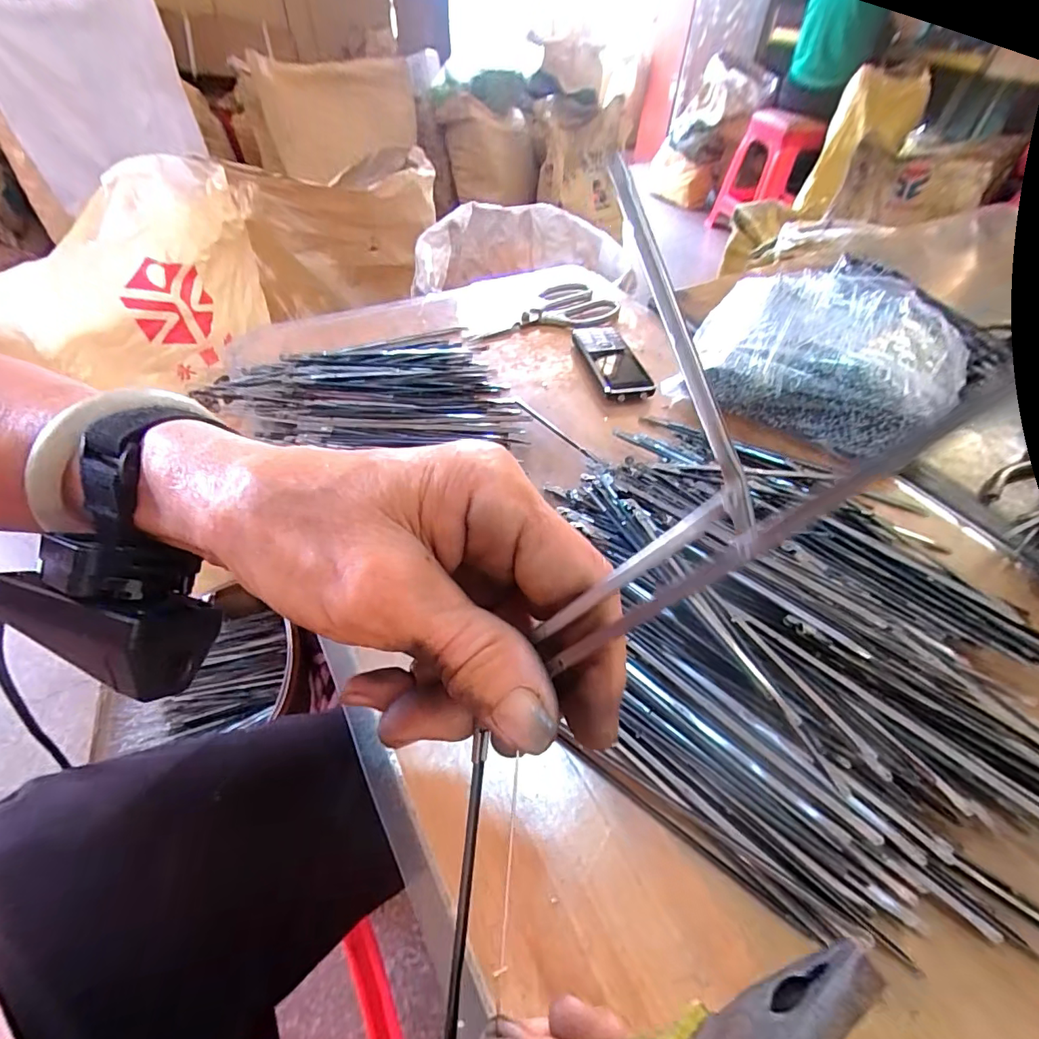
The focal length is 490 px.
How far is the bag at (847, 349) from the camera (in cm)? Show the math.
Opposite edges: (699, 359), (968, 359)
Real span ≈ 26.4 cm
Apparent span = 968 − 699 = 269 px
Distance = focal length × real span ÷ apparent span = 490 × 26.4 ÷ 269 = 48.1 cm
